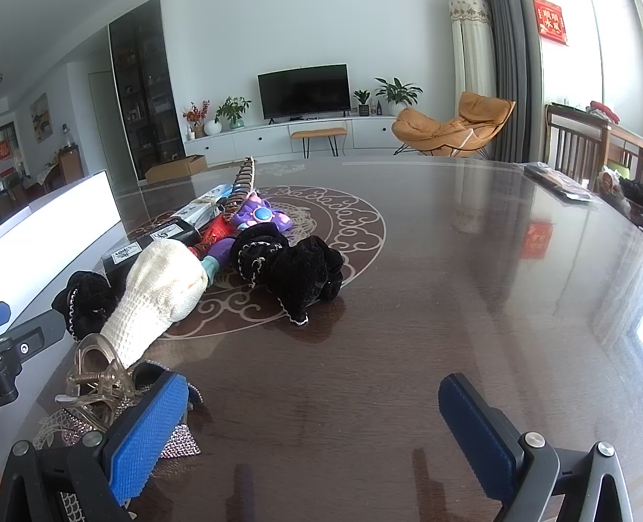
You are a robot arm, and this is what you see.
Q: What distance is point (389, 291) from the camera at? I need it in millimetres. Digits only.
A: 215
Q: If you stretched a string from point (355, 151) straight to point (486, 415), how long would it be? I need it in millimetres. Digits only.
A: 2933
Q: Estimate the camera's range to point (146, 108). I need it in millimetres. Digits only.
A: 2787
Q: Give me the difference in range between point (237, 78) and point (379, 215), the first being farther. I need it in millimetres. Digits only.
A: 2329
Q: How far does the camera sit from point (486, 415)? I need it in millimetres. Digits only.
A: 68
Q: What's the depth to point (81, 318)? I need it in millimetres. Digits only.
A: 175
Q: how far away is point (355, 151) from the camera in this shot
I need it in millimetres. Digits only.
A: 2768
